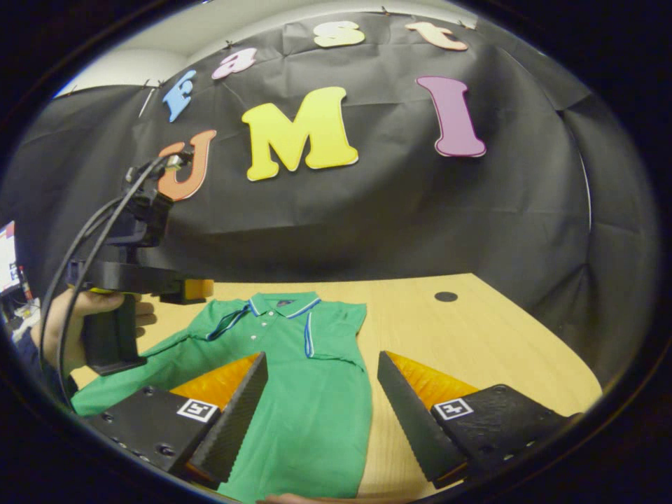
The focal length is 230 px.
Camera distance of pixel <201, 110>?
A: 8.0 inches B: 24.2 inches C: 13.9 inches
Answer:
B
Which is nearer to the camera, would you say: pixel <215, 154> or pixel <198, 360>?
A: pixel <215, 154> B: pixel <198, 360>
Answer:
B
Compare the depth of pixel <259, 119> and pixel <485, 312>. Which is farther?
A: pixel <485, 312> B: pixel <259, 119>
Answer:
B
In the actual world, pixel <426, 281> is how far from pixel <215, 154>?
A: 14.5 inches B: 9.8 inches C: 31.8 inches D: 21.5 inches
Answer:
C
